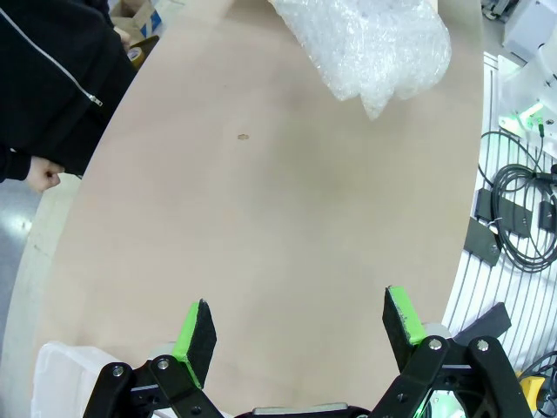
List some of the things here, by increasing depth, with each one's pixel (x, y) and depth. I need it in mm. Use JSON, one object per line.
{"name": "clear bubble wrap", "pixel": [374, 50], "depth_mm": 140}
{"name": "white plastic bin", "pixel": [64, 379], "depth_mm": 342}
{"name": "cardboard box", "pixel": [141, 23], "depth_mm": 1578}
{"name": "yellow tape roll", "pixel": [136, 55], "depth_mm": 1585}

